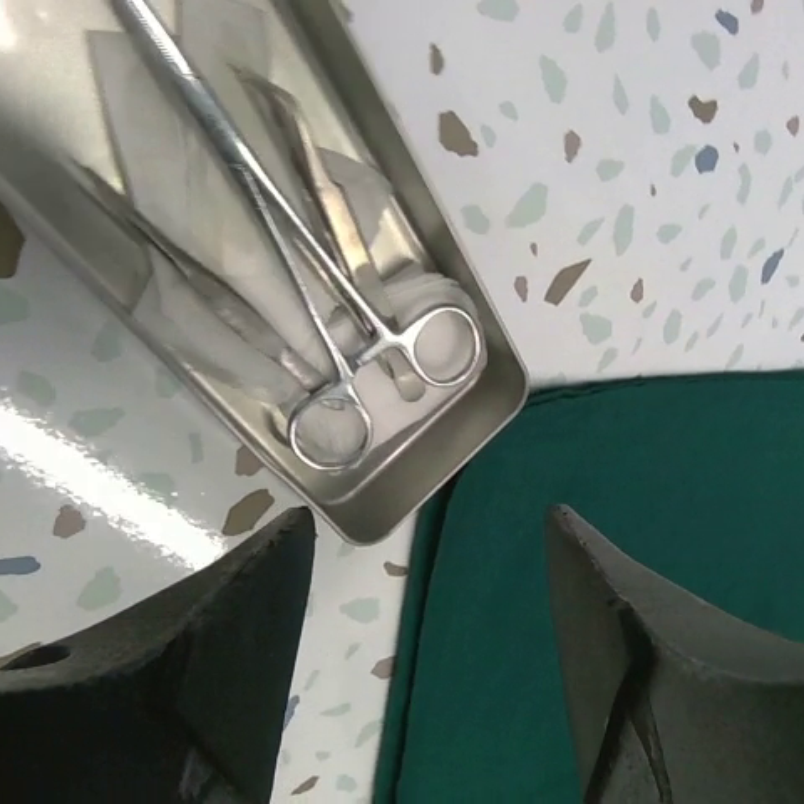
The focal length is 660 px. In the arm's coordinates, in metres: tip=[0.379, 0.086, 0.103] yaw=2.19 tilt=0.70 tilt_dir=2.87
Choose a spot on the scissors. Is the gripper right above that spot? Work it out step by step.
Scissors: pixel (156, 42)
Spot straight below the gripper: (295, 390)
Offset right in the picture ~ -0.026 m
Offset up in the picture ~ 0.100 m
Picture right, in the arm's axes = (cos(yaw), sin(yaw)) = (cos(2.19), sin(2.19)) = (-0.580, 0.814)
Picture up, in the arm's axes = (-sin(yaw), cos(yaw)) = (-0.814, -0.580)
Move = offset right * picture right + offset up * picture up = -0.026 * (-0.580, 0.814) + 0.100 * (-0.814, -0.580) = (-0.066, -0.079) m
Target = tip + move = (0.379, 0.086) + (-0.066, -0.079) = (0.313, 0.007) m
Distance to move = sqrt((-0.066)**2 + (-0.079)**2) = 0.103 m
Lined up (within 0.02 m)? 0.103 >= 0.02, so no
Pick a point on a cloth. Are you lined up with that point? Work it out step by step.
Cloth: pixel (774, 493)
Spot straight below the gripper: (295, 390)
Offset right in the picture ~ 0.320 m
Offset up in the picture ~ -0.146 m
Picture right, in the arm's axes = (cos(yaw), sin(yaw)) = (cos(2.19), sin(2.19)) = (-0.580, 0.814)
Picture up, in the arm's axes = (-sin(yaw), cos(yaw)) = (-0.814, -0.580)
Move = offset right * picture right + offset up * picture up = 0.320 * (-0.580, 0.814) + (-0.146) * (-0.814, -0.580) = (-0.067, 0.345) m
Target = tip + move = (0.379, 0.086) + (-0.067, 0.345) = (0.312, 0.431) m
Distance to move = sqrt((-0.067)**2 + 0.345**2) = 0.351 m
Lined up (within 0.02 m)? 0.351 >= 0.02, so no
